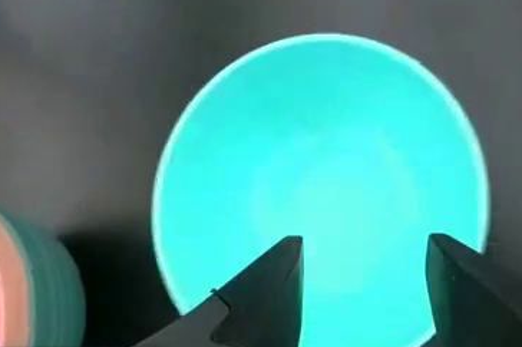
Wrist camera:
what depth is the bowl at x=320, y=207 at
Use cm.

26.3cm

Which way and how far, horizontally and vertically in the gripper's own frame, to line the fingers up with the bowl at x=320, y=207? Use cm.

1.1cm to the left, then 5.4cm down

